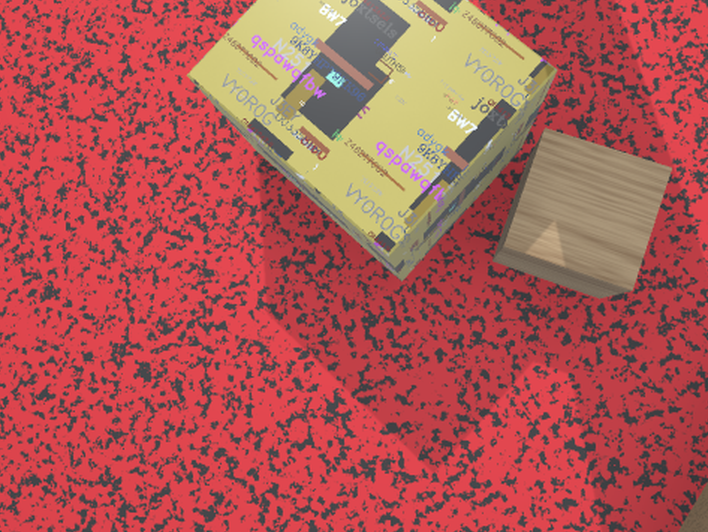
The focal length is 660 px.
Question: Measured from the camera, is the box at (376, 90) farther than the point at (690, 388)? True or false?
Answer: False.

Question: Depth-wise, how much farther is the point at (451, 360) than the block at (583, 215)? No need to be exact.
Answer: Approx. 5cm.

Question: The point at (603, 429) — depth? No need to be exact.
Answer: Approx. 28cm.

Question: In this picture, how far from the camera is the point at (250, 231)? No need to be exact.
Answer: Approx. 31cm.

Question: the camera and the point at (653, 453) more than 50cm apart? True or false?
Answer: False.

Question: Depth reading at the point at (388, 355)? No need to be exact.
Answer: Approx. 29cm.

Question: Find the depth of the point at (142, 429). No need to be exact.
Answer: Approx. 30cm.

